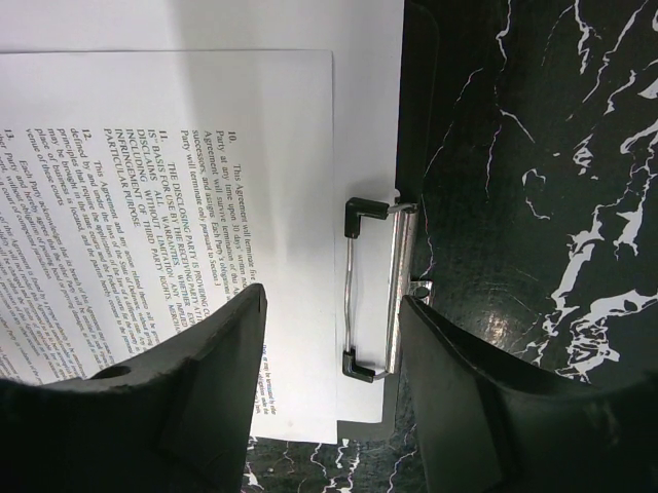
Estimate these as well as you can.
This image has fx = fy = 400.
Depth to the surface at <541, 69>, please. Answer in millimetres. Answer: 125 mm
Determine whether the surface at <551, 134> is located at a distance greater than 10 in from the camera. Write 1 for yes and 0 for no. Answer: 0
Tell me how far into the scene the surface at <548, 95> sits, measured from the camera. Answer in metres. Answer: 0.13 m
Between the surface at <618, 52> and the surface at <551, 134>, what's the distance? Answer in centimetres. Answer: 3 cm
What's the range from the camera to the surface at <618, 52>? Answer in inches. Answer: 5 in
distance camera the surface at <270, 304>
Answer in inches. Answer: 7 in
